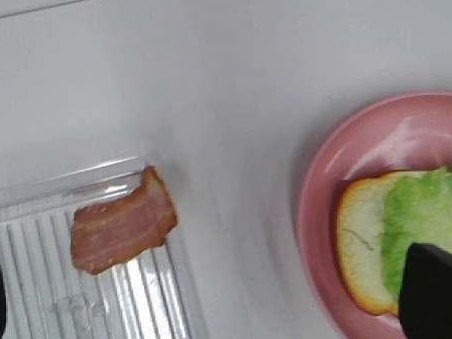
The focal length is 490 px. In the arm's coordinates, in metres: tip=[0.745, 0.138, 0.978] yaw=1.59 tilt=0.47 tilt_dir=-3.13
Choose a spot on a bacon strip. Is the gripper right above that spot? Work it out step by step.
Bacon strip: at (118, 229)
Where the gripper would land: (192, 229)
Gap right in the image ≈ -0.055 m
Gap up in the image ≈ 0.000 m
Image right, in the arm's axes = (cos(yaw), sin(yaw)) = (cos(1.59), sin(1.59)) = (-0.019, 1.000)
Image up, in the arm's axes = (-sin(yaw), cos(yaw)) = (-1.000, -0.019)
Move = gap right · image right + gap up · image up = -0.055 · (-0.019, 1.000) + 0.000 · (-1.000, -0.019) = (0.001, -0.055) m
New position = tip + move = (0.745, 0.138) + (0.001, -0.055) = (0.746, 0.083) m
Length of the move = √(0.001² + (-0.055)²) = 0.055 m
Lined up (within 0.02 m)? 0.055 ≥ 0.02, so no
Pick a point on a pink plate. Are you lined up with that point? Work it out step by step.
Pink plate: at (421, 130)
Where the gripper would land: (192, 229)
Gap right in the image ≈ 0.172 m
Gap up in the image ≈ 0.077 m
Image right, in the arm's axes = (cos(yaw), sin(yaw)) = (cos(1.59), sin(1.59)) = (-0.019, 1.000)
Image up, in the arm's axes = (-sin(yaw), cos(yaw)) = (-1.000, -0.019)
Move = gap right · image right + gap up · image up = 0.172 · (-0.019, 1.000) + 0.077 · (-1.000, -0.019) = (-0.080, 0.171) m
New position = tip + move = (0.745, 0.138) + (-0.080, 0.171) = (0.665, 0.309) m
Length of the move = √((-0.080)² + 0.171²) = 0.189 m
Lined up (within 0.02 m)? 0.189 ≥ 0.02, so no
